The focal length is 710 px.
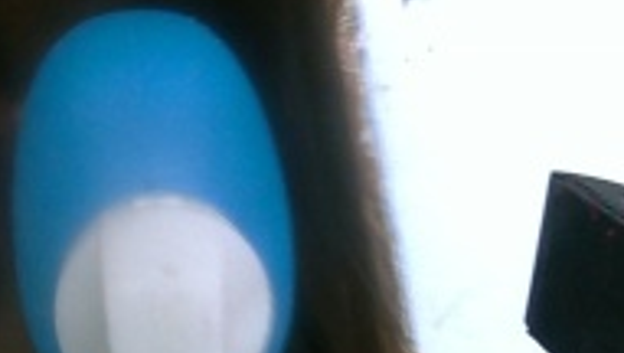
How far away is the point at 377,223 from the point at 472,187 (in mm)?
181

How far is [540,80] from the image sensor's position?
1.095ft

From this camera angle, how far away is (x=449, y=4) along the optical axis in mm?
319

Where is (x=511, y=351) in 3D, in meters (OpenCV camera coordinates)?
(0.088, 0.080, 0.347)

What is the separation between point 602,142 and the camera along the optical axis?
344 mm

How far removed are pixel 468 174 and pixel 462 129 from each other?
0.068ft

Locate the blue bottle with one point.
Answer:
(155, 207)

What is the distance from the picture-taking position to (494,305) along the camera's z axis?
1.124 ft

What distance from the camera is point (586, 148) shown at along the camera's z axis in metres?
0.343

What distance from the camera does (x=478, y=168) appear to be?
1.090ft

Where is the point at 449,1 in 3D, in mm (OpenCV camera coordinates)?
(57, -75, 319)

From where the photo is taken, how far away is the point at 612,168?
347 millimetres

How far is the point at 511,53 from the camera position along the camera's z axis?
0.329 metres
